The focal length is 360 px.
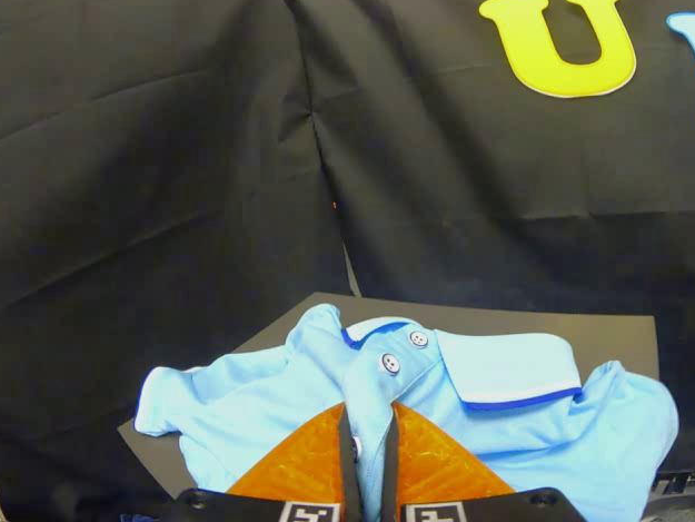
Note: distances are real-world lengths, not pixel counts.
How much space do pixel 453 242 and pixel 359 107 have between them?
456 mm

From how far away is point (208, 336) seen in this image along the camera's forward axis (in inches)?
30.86

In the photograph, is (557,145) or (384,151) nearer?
(557,145)

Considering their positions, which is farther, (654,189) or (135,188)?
(135,188)

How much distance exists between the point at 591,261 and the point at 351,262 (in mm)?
637

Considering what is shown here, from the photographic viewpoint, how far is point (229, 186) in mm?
800

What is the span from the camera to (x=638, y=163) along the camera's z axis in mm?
529

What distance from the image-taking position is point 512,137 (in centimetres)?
69.1

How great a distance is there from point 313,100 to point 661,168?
2.845ft

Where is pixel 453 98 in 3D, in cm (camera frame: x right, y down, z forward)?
(23.3, -42.6, 72.8)

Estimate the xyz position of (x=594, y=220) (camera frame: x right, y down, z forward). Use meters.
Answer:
(0.515, -0.098, 0.634)

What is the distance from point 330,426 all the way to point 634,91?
820 millimetres

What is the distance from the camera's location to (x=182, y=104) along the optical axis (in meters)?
0.708

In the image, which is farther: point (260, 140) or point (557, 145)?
point (260, 140)

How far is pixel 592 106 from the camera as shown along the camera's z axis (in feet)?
1.820

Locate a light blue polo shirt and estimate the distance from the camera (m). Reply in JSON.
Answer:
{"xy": [567, 435], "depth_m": 0.135}

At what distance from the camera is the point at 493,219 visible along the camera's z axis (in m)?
0.785

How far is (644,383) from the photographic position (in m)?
0.144
